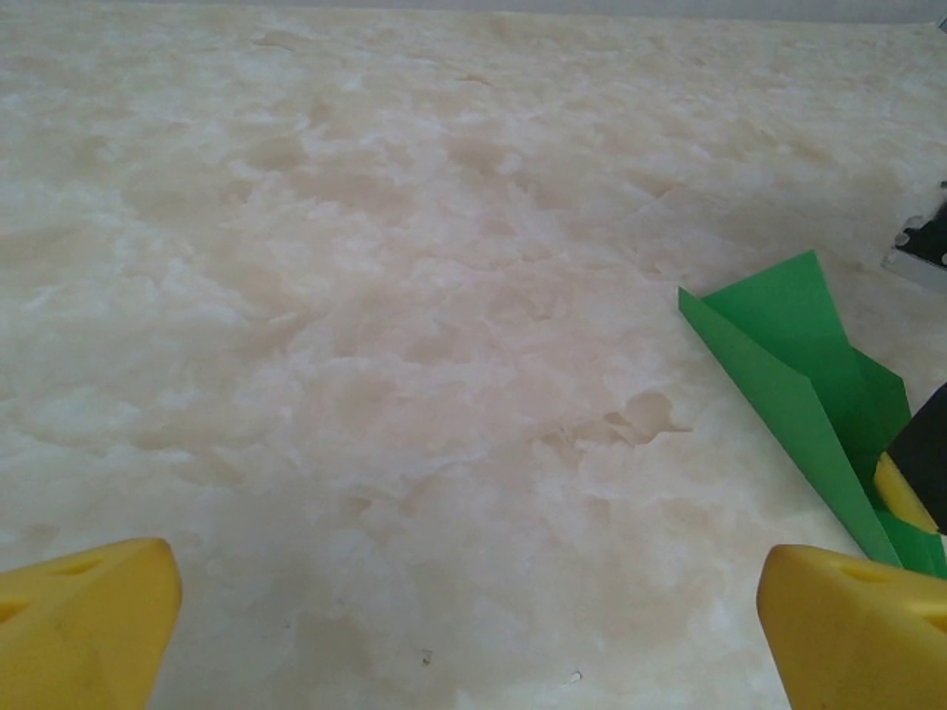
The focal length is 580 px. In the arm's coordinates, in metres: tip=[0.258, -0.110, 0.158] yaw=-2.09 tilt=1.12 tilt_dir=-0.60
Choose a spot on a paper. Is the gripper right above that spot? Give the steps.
Paper: pixel (860, 395)
Spot straight below the gripper: (399, 698)
Error right in the picture: about 0.217 m
Error up in the picture: about 0.133 m
Picture right, in the arm's axes = (cos(yaw), sin(yaw)) = (cos(-2.09), sin(-2.09)) = (-0.496, -0.868)
Picture up, in the arm's axes = (-sin(yaw), cos(yaw)) = (0.868, -0.496)
Move = error right * picture right + error up * picture up = 0.217 * (-0.496, -0.868) + 0.133 * (0.868, -0.496) = (0.008, -0.254) m
Target = tip + move = (0.258, -0.110) + (0.008, -0.254) = (0.266, -0.364) m
Distance to move = sqrt(0.008^2 + (-0.254)^2) = 0.254 m
Lined up (within 0.02 m)? 0.254 >= 0.02, so no
